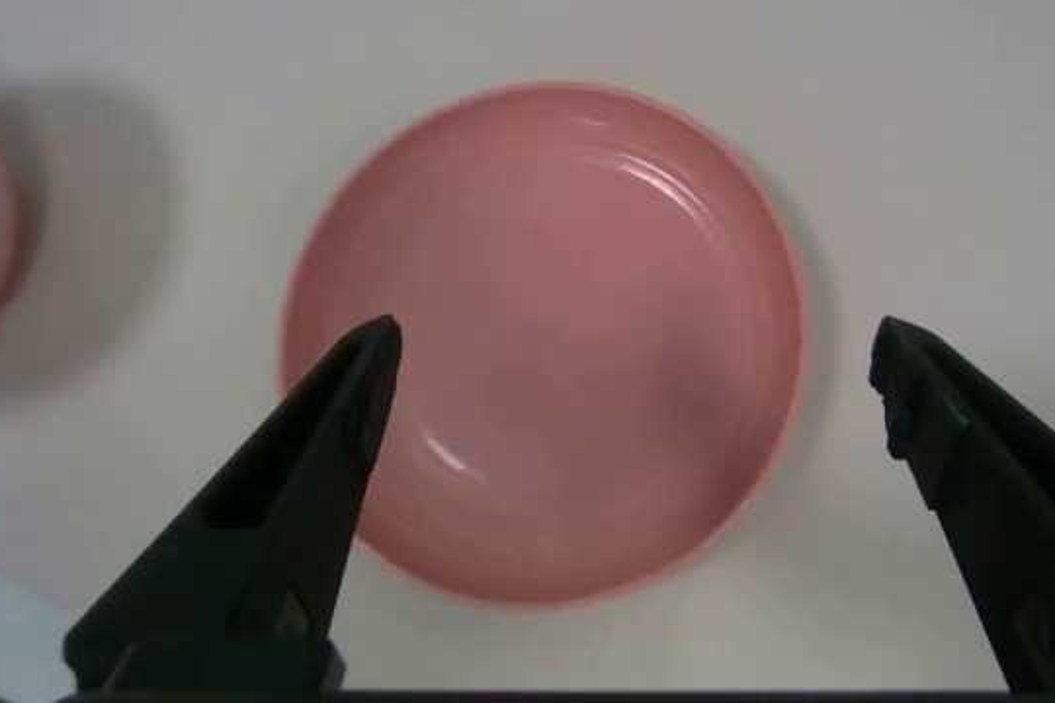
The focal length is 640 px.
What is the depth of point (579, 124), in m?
0.218
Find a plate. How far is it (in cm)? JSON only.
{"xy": [542, 342], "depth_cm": 22.3}
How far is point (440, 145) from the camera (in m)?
0.225
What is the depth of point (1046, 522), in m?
0.076
